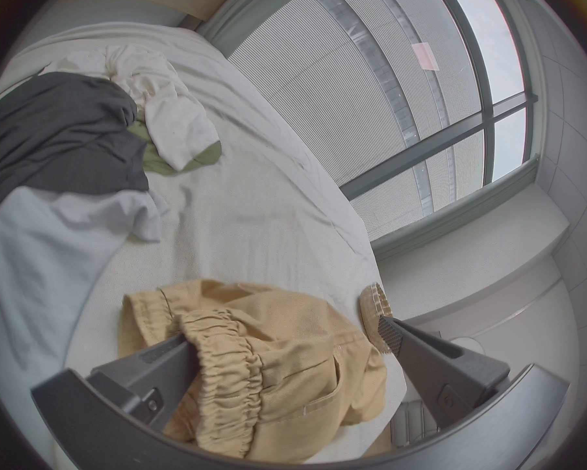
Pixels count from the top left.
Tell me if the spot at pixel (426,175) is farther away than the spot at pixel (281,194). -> Yes
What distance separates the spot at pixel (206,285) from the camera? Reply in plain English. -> The scene depth at the spot at pixel (206,285) is 0.16 m.
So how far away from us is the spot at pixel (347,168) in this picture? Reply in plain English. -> The scene depth at the spot at pixel (347,168) is 1.32 m.
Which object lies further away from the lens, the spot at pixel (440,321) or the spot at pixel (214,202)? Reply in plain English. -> Seen from the camera, of the spot at pixel (440,321) and the spot at pixel (214,202) the further one is the spot at pixel (440,321).
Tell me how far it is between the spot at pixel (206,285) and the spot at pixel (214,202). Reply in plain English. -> The direct distance between the spot at pixel (206,285) and the spot at pixel (214,202) works out to 0.14 m.
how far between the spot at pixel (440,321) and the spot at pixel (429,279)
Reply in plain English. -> Taking depth into account, the spot at pixel (440,321) and the spot at pixel (429,279) are 0.78 m apart.
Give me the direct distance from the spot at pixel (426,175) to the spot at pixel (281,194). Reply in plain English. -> The distance separating the spot at pixel (426,175) and the spot at pixel (281,194) is roughly 1.55 m.
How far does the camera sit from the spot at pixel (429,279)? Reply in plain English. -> The estimated depth of the spot at pixel (429,279) from the camera is 1.48 m.
